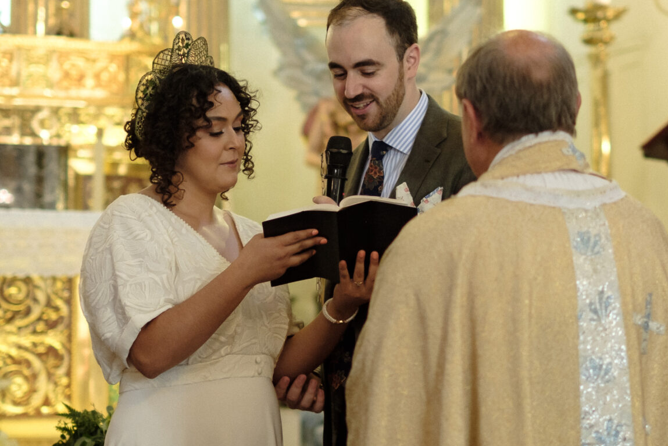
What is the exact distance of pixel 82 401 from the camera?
6.74 m

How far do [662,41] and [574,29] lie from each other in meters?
1.34

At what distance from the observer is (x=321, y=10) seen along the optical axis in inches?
377

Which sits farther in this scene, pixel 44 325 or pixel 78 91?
pixel 78 91

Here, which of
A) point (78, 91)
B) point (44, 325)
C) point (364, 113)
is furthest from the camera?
point (78, 91)

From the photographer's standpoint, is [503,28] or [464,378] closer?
[464,378]

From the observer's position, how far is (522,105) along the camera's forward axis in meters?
2.20

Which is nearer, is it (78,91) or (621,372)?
(621,372)

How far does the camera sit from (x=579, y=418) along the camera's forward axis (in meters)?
2.12

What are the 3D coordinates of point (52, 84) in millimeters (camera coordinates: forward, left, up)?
(8058, 1606, 789)

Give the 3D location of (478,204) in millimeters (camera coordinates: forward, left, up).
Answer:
(2133, -220, 28)

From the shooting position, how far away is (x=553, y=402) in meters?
2.11

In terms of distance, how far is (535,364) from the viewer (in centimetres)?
211

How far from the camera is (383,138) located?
2.82 meters

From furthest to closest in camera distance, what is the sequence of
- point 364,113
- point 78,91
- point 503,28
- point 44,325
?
1. point 503,28
2. point 78,91
3. point 44,325
4. point 364,113

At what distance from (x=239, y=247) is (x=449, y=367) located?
2.87 ft

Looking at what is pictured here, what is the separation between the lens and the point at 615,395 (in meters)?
2.14

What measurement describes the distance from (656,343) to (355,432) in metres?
0.49

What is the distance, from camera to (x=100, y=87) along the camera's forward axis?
26.6 feet

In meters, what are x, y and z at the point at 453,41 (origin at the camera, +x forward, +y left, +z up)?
(9.12, -0.78, 1.18)

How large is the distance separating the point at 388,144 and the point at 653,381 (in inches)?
33.6

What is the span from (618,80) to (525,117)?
7.62m

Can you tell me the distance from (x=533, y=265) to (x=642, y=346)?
23 cm
